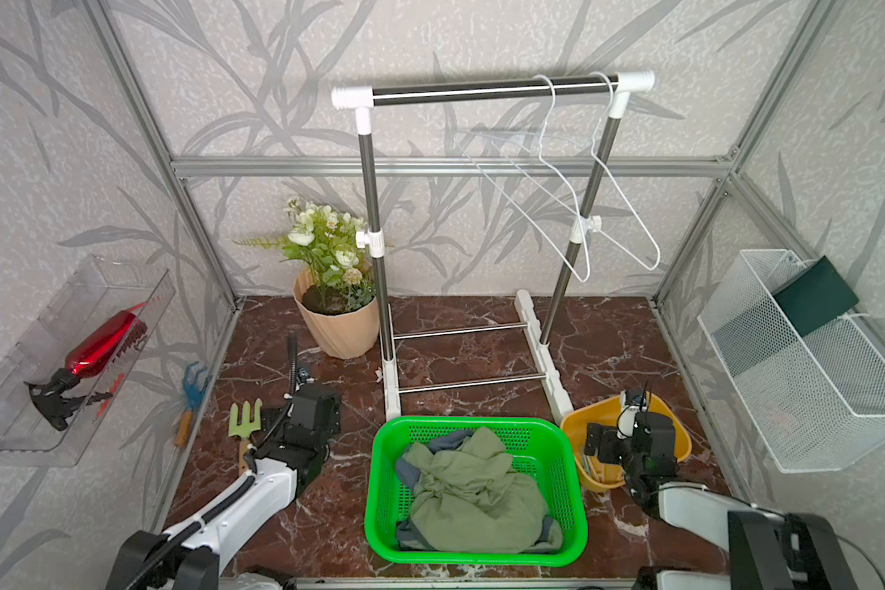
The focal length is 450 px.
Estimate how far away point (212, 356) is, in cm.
116.9
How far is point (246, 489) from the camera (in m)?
0.544
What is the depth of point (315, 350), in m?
1.115
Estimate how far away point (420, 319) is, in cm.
118.5
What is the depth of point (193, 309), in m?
1.097
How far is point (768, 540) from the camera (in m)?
0.453
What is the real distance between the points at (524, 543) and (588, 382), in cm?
44.2
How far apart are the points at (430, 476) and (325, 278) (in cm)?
47.6
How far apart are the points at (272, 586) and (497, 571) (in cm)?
38.7
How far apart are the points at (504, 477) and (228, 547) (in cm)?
46.8
